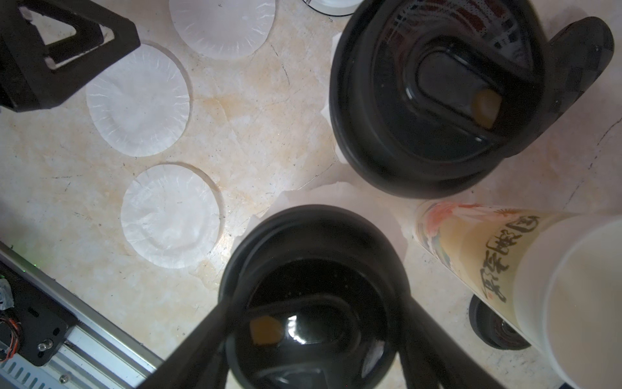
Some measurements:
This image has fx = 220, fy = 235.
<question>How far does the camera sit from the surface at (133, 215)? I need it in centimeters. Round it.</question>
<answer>27 centimeters</answer>
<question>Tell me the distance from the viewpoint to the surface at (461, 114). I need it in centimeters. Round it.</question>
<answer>9 centimeters</answer>
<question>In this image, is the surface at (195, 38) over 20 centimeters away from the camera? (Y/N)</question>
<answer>Y</answer>
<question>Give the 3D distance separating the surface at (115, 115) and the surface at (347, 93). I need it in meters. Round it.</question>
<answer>0.31 meters</answer>
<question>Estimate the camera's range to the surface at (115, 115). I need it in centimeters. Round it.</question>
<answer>26 centimeters</answer>
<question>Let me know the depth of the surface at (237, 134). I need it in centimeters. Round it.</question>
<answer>27 centimeters</answer>
